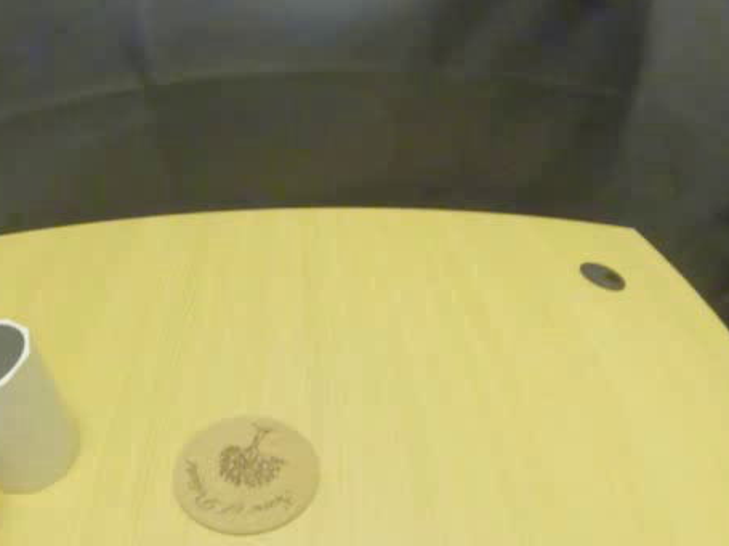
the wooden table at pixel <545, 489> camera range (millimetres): 306
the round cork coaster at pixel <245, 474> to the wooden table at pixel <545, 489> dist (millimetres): 205
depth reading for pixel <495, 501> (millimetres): 295
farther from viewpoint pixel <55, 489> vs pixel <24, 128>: pixel <24, 128>
